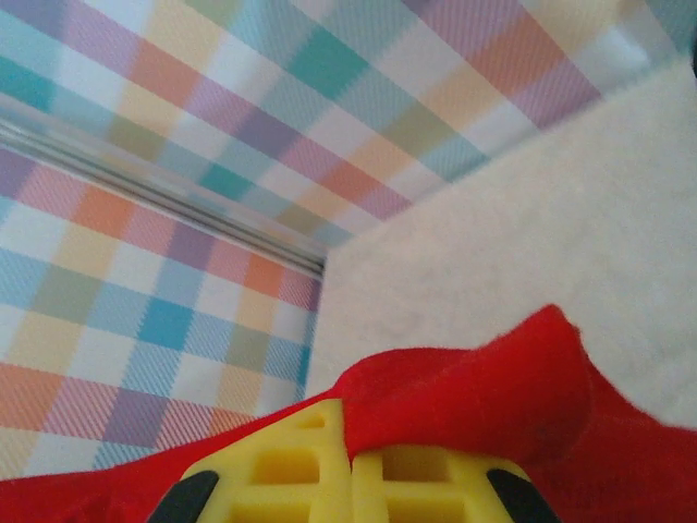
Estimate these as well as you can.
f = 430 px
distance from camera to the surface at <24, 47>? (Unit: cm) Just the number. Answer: 61.8
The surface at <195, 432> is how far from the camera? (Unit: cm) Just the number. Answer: 78.9
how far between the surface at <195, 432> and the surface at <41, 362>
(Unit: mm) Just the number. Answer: 282
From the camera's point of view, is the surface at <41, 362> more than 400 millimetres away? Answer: Yes
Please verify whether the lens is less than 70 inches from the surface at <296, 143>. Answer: Yes
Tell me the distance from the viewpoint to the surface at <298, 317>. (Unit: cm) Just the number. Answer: 101.8
